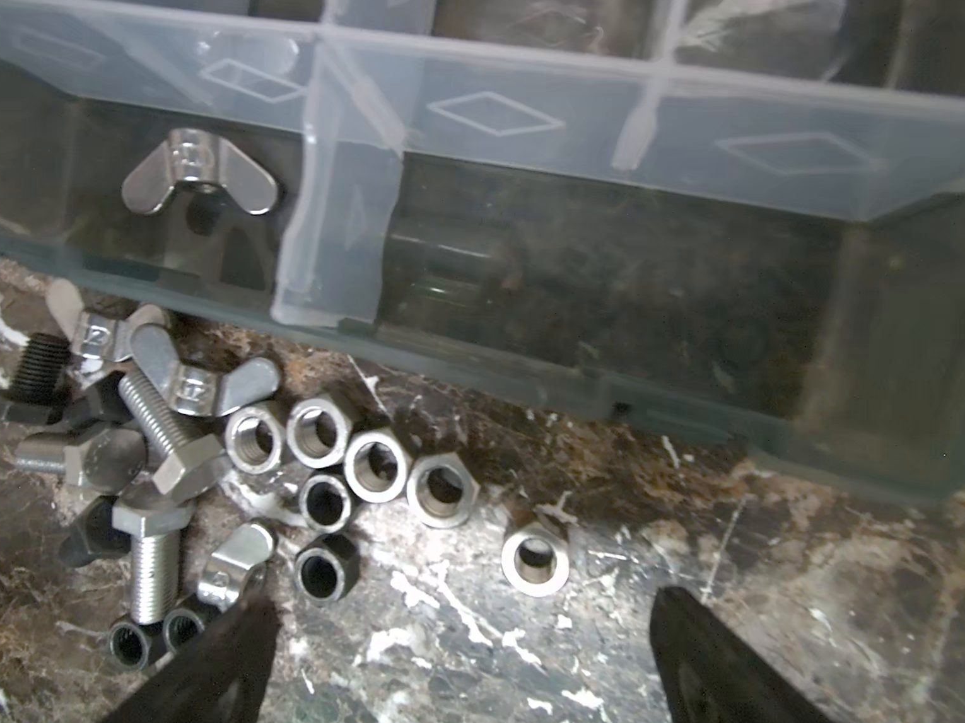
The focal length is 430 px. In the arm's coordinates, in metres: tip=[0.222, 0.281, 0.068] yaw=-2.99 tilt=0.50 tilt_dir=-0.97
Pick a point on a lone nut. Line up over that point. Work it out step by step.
Lone nut: at (535, 559)
Going straight down, the gripper lands at: (498, 518)
Offset right in the image ≈ 0.012 m
Offset up in the image ≈ -0.012 m
Image right, in the arm's axes = (cos(yaw), sin(yaw)) = (cos(-2.99), sin(-2.99)) = (-0.989, -0.151)
Image up, in the arm's axes = (-sin(yaw), cos(yaw)) = (0.151, -0.989)
Move = offset right × image right + offset up × image up = 0.012 × (-0.989, -0.151) + (-0.012) × (0.151, -0.989) = (-0.014, 0.010) m
Goal = tip + move = (0.222, 0.281) + (-0.014, 0.010) = (0.208, 0.291) m
Length of the move = √((-0.014)² + 0.010²) = 0.017 m
Already lined up (within 0.02 m)? 0.017 < 0.02, so yes
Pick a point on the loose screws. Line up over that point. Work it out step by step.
Loose screws: at (168, 422)
Going straight down, the gripper lands at: (498, 518)
Offset right in the image ≈ -0.123 m
Offset up in the image ≈ 0.032 m
Image right, in the arm's axes = (cos(yaw), sin(yaw)) = (cos(-2.99), sin(-2.99)) = (-0.989, -0.151)
Image up, in the arm's axes = (-sin(yaw), cos(yaw)) = (0.151, -0.989)
Move = offset right × image right + offset up × image up = -0.123 × (-0.989, -0.151) + 0.032 × (0.151, -0.989) = (0.126, -0.013) m
Goal = tip + move = (0.222, 0.281) + (0.126, -0.013) = (0.348, 0.268) m
Length of the move = √(0.126² + (-0.013)²) = 0.127 m
Already lined up (within 0.02 m)? 0.127 ≥ 0.02, so no
